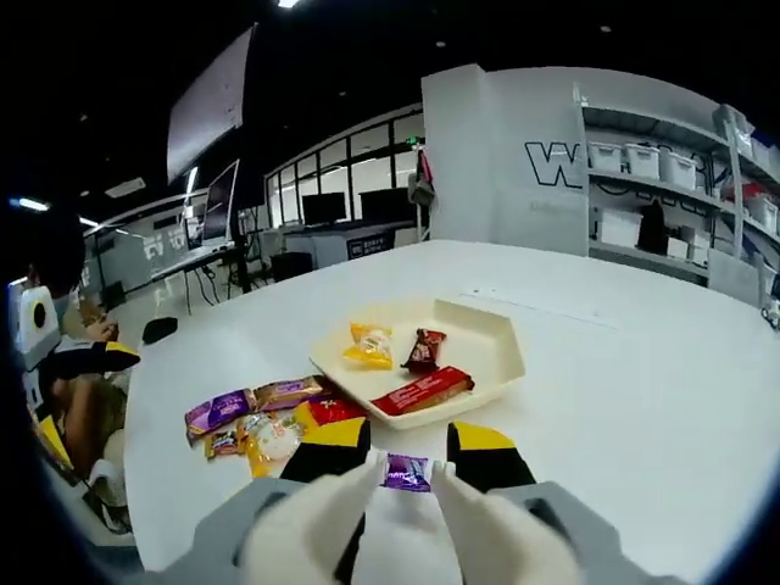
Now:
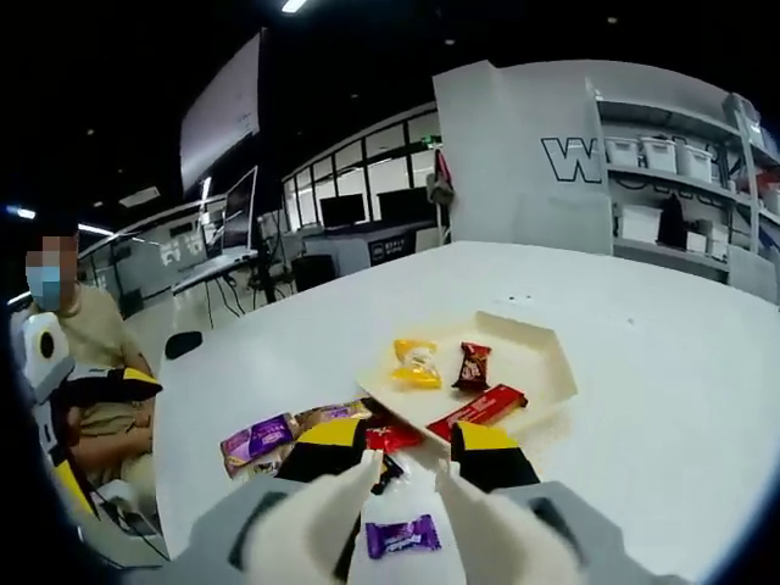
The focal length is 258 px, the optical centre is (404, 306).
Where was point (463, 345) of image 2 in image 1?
[419, 330]
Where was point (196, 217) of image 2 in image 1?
[180, 211]
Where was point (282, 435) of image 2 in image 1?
[238, 407]
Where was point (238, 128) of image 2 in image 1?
[223, 121]
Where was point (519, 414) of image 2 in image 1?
[465, 396]
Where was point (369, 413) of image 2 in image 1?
[320, 388]
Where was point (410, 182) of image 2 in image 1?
[392, 182]
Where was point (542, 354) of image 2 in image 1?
[495, 339]
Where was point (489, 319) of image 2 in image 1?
[446, 307]
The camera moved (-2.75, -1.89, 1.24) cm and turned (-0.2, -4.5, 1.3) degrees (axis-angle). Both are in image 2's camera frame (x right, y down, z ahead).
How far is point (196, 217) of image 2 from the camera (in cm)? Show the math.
Same point in image 1: (180, 211)
Lens distortion: too large to triangulate
Estimated depth ≈ 405.0 cm
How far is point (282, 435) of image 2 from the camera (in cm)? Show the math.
Same point in image 1: (238, 407)
Lens distortion: too large to triangulate
Estimated depth ≈ 18.8 cm
